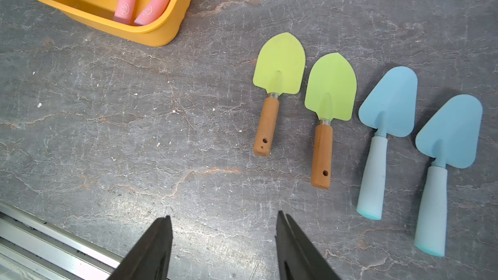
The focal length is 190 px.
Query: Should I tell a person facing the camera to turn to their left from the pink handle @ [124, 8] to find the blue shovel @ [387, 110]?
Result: yes
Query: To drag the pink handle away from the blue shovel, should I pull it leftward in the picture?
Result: yes
